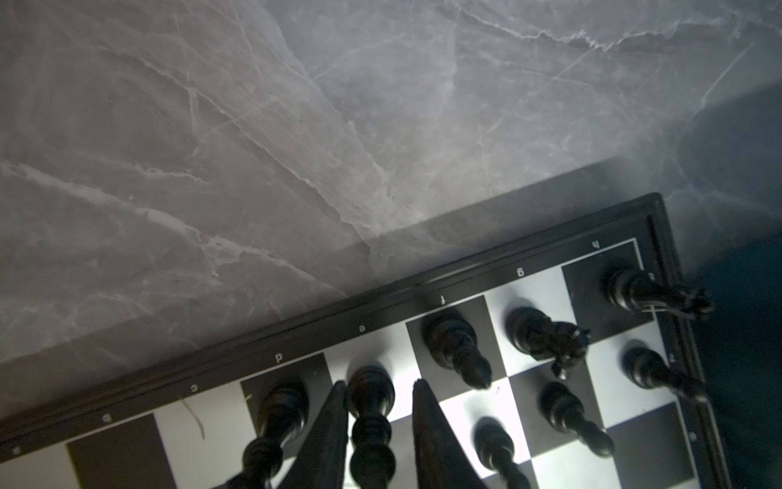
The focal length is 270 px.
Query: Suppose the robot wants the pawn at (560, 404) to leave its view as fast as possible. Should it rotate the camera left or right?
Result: left
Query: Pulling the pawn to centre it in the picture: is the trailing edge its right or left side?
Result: right
